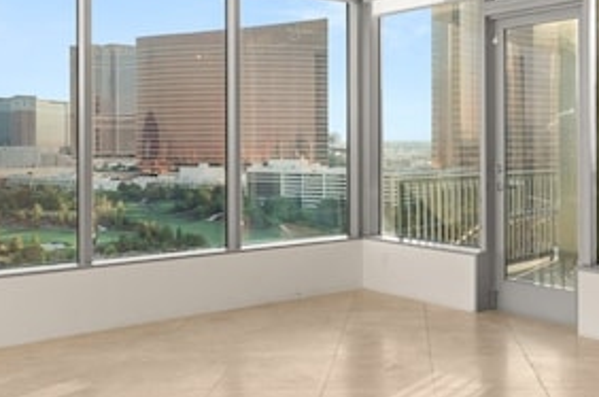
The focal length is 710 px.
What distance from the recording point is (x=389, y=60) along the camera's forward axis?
6628 millimetres

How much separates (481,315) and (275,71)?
2.77 m

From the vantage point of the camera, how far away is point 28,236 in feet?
17.4

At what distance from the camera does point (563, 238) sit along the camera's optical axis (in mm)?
5293

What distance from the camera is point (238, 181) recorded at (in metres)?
6.14

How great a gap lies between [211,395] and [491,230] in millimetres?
2952

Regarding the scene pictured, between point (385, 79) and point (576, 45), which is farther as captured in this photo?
point (385, 79)

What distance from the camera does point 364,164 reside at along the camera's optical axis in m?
6.79

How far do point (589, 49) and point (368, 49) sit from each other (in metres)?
2.32

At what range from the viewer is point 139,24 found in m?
5.68

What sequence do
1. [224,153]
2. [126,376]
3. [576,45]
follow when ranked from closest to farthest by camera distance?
[126,376] < [576,45] < [224,153]

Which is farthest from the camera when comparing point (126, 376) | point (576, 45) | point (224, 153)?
point (224, 153)

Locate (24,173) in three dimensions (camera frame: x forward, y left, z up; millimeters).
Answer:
(5251, 1927, 184)

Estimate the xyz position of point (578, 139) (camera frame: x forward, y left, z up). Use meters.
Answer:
(5.04, -2.05, 0.44)

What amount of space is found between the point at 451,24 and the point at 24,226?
376 cm

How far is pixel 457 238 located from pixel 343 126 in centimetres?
156

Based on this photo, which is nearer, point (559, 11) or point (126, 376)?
point (126, 376)

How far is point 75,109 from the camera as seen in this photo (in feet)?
17.7

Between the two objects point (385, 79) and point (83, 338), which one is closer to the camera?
point (83, 338)

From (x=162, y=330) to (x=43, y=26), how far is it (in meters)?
2.36

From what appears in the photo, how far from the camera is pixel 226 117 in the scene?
240 inches

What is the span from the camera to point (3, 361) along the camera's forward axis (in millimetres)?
4690

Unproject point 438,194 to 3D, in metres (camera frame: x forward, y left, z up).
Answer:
(6.28, -1.25, 0.04)
